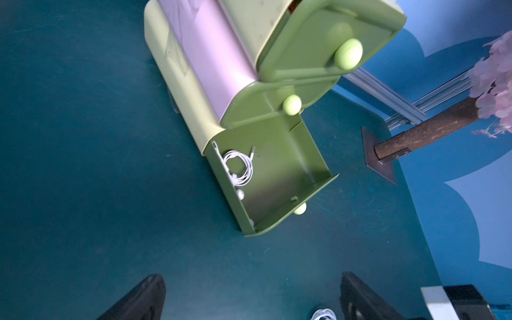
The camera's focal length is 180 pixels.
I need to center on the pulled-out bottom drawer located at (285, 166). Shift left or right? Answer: Right.
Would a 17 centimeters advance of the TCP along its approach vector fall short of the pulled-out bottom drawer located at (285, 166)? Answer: Yes.
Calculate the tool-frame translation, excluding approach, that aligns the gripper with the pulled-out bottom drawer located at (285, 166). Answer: Right by 5.9 centimeters, then down by 5.8 centimeters.
